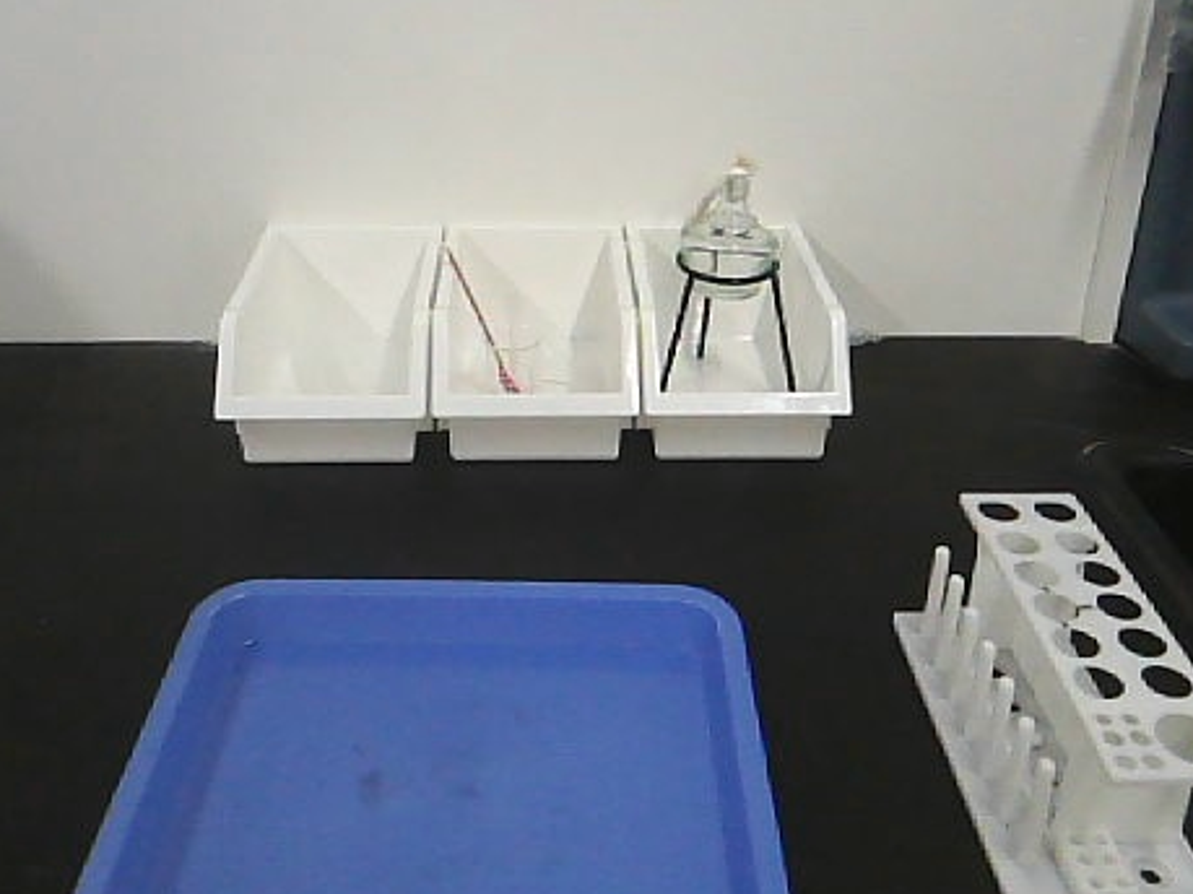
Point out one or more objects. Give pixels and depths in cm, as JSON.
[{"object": "blue plastic tray", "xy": [297, 736], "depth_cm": 72.7}, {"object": "white test tube rack", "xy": [1085, 718], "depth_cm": 61.3}, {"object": "small beaker in bin", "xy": [505, 362], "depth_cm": 107.1}, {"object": "glass alcohol lamp", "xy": [721, 248], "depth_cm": 102.7}]
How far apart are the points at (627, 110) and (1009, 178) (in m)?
0.343
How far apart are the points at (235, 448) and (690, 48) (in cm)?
49.1
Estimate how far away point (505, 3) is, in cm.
104.8
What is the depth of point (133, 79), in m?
1.071
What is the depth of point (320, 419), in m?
0.944
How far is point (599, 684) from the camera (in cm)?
76.8
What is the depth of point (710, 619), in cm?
78.2
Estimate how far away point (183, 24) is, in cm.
105.2
